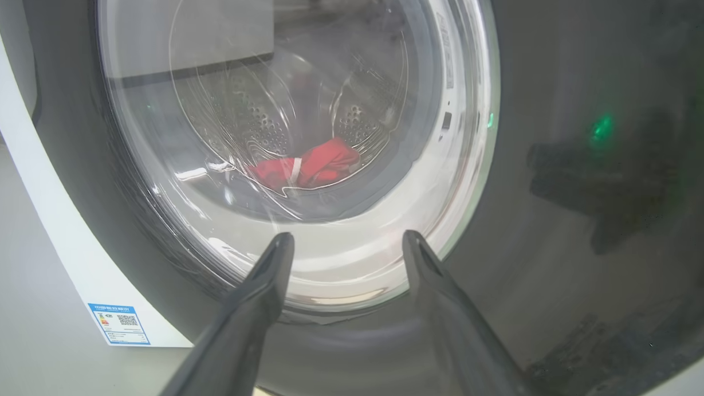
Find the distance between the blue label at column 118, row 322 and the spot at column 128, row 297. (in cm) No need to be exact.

I get 7 centimeters.

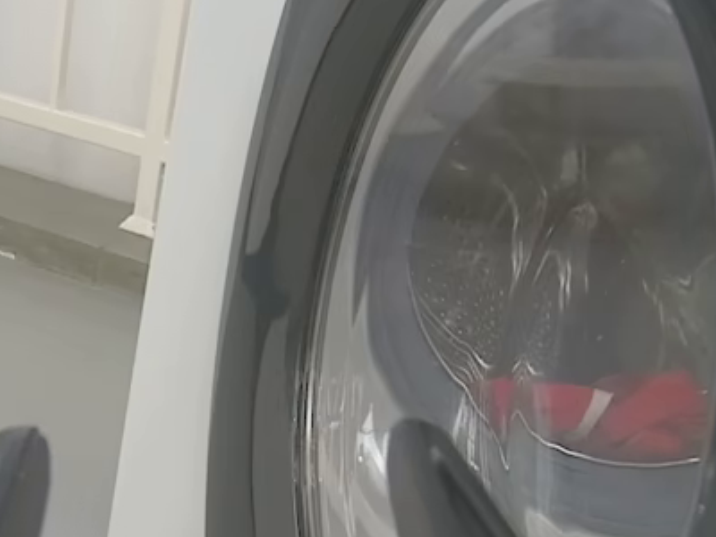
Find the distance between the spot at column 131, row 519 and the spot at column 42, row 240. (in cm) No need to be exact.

I get 93 centimeters.

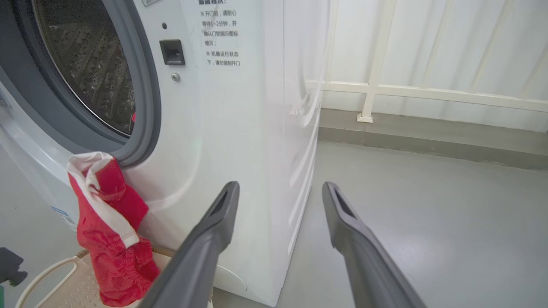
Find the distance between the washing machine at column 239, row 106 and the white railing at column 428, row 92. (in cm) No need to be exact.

I get 93 centimeters.

